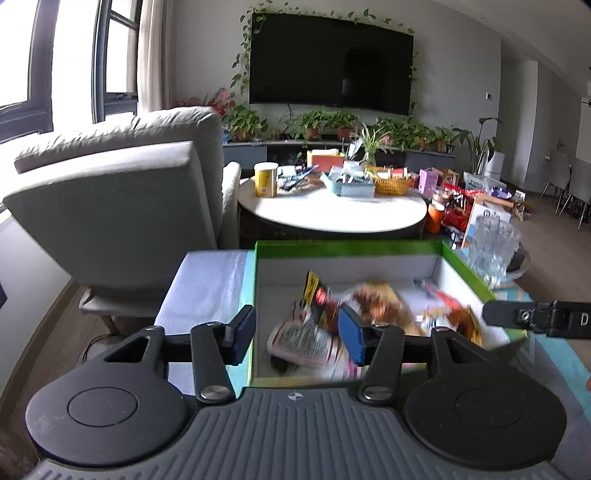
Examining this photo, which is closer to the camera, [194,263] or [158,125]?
[194,263]

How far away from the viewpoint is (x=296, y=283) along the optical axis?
382 mm

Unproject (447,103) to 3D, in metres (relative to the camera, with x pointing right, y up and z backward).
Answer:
(1.690, 1.594, -2.421)

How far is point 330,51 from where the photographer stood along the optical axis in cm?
206.3

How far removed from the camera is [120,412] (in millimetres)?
45

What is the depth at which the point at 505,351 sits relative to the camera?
197 millimetres

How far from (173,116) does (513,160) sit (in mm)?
4554

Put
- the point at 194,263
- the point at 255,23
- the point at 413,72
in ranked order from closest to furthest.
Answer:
the point at 194,263 → the point at 255,23 → the point at 413,72

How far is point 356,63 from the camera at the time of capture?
214.2cm

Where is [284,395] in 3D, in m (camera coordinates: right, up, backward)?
(-0.003, -0.035, -0.060)

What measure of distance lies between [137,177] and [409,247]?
0.479 metres

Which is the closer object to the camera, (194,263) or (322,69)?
(194,263)

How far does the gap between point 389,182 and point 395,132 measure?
5.622ft

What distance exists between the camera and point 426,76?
88.62 inches

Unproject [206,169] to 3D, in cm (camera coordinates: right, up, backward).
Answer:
(-20.2, 17.8, -59.4)

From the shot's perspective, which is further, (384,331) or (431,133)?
(431,133)

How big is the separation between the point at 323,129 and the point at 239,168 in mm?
1569

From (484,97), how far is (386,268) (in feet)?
11.501

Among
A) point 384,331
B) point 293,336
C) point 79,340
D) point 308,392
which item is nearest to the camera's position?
point 308,392

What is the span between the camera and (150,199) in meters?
0.497

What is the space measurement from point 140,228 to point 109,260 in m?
0.204

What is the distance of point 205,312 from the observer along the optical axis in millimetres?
331

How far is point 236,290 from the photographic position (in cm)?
37.2
